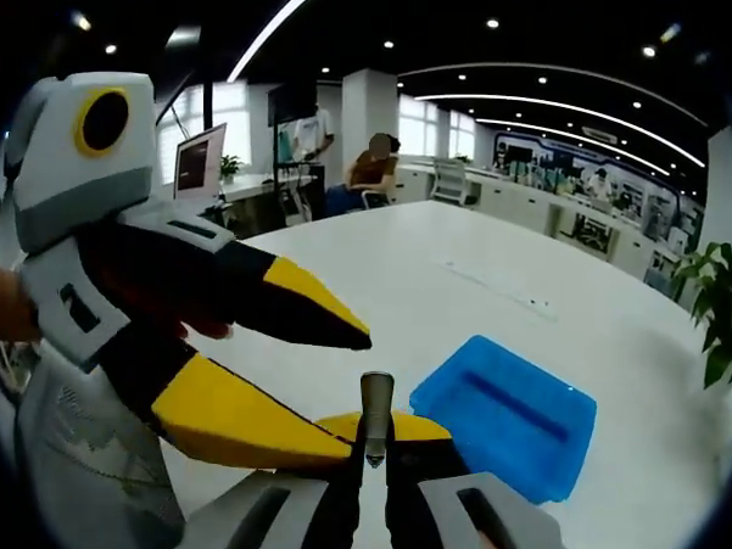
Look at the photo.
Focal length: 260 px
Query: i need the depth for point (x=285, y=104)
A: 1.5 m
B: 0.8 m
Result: A: 1.5 m
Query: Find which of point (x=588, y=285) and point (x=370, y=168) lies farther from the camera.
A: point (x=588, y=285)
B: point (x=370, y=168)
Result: B: point (x=370, y=168)
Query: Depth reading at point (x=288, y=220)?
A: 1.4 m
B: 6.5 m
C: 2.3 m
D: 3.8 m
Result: C: 2.3 m
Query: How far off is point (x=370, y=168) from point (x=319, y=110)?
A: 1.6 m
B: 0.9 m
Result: B: 0.9 m
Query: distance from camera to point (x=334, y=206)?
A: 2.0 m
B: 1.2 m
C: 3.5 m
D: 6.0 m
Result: A: 2.0 m
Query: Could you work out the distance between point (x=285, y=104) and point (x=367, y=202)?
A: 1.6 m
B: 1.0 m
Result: B: 1.0 m
